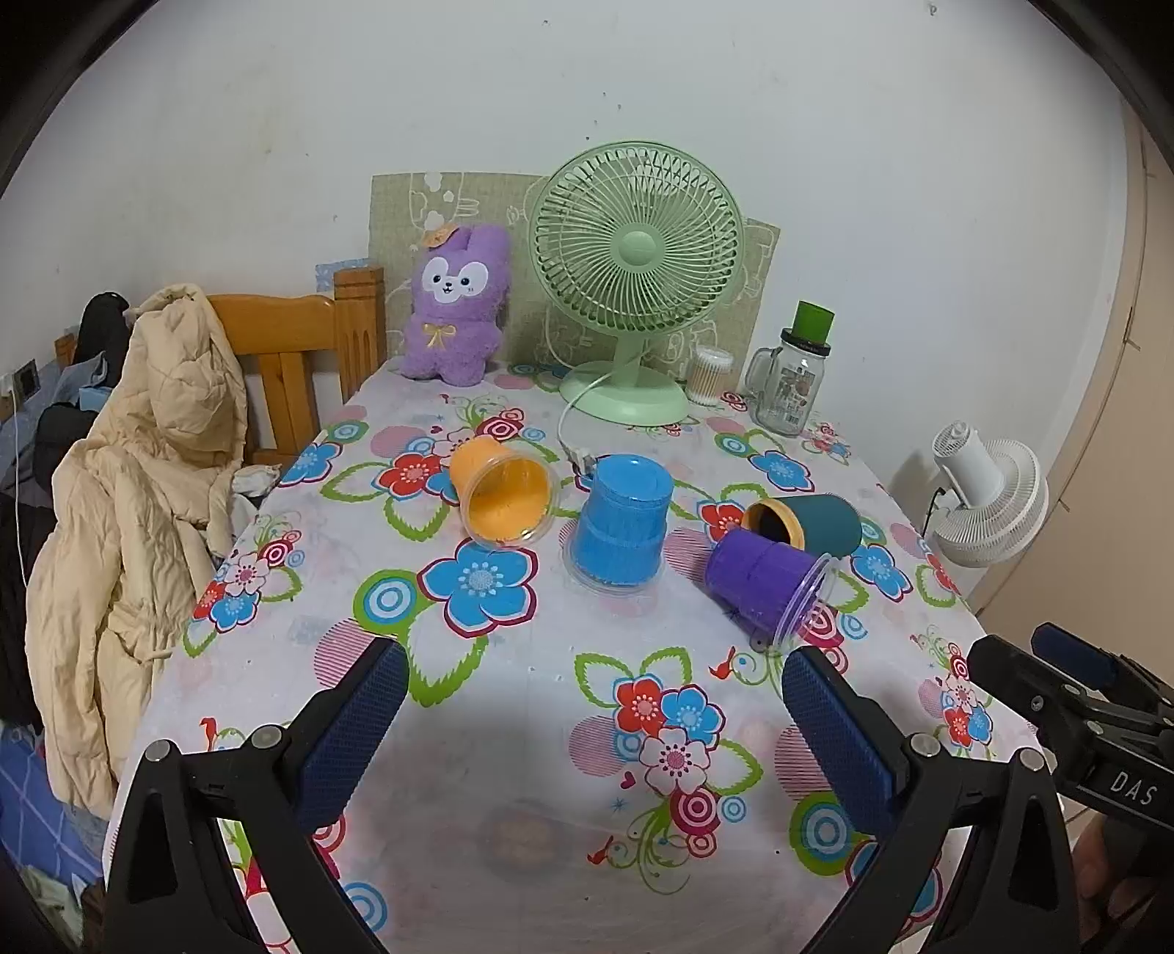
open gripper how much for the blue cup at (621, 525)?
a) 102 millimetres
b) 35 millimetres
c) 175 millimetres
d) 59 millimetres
d)
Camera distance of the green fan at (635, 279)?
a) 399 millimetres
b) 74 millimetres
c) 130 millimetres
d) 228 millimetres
a)
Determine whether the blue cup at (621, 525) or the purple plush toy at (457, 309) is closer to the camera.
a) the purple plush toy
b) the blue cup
b)
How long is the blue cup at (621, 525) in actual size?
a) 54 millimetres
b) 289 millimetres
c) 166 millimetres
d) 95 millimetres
d)
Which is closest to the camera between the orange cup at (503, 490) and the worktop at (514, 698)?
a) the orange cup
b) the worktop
b)
